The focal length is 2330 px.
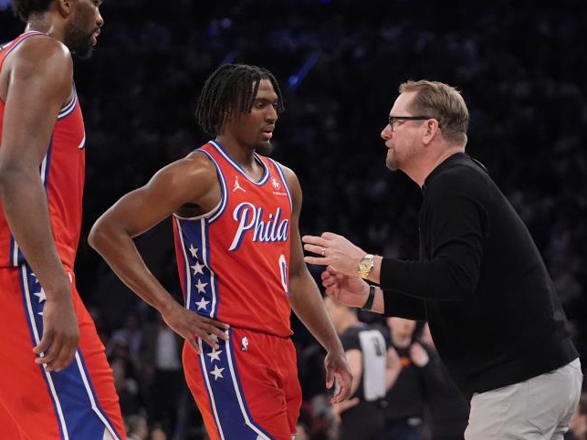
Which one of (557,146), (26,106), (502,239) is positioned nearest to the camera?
(26,106)

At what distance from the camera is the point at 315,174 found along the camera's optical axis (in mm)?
36915

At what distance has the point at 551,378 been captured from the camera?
8.07 m

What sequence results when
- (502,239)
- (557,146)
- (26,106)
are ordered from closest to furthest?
(26,106), (502,239), (557,146)

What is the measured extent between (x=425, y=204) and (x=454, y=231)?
360mm

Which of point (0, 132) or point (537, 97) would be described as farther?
point (537, 97)

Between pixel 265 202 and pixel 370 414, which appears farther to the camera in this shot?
pixel 370 414

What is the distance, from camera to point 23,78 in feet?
22.8

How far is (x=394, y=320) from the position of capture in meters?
18.9

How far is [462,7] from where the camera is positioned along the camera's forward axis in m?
41.8

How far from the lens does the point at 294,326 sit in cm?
3167

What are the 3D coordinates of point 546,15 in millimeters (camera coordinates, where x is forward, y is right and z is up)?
(40908, 4435, 3595)

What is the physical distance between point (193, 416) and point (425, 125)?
20.0 m

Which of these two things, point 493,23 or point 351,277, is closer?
point 351,277

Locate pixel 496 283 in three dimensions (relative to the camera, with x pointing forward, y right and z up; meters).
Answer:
(8.09, 0.70, -0.22)

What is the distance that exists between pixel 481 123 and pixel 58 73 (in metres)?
30.6

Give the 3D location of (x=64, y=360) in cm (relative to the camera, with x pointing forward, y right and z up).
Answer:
(677, -67, -41)

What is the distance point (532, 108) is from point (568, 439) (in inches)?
697

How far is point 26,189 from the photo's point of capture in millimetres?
6711

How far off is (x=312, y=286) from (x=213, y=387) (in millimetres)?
1131

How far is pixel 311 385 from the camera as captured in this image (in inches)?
1092

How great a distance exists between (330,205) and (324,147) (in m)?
2.77

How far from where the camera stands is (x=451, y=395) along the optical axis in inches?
680
